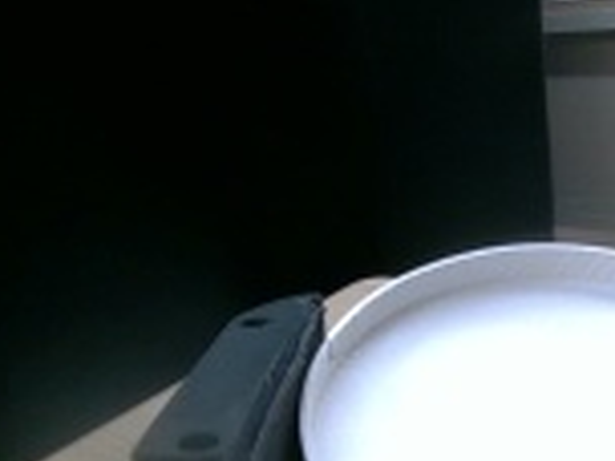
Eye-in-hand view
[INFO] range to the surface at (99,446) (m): 0.60
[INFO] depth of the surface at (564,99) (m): 1.76
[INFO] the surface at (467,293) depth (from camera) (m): 0.11
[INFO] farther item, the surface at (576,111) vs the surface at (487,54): surface at (576,111)
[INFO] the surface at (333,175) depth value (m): 1.49
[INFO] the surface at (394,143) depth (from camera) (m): 1.43
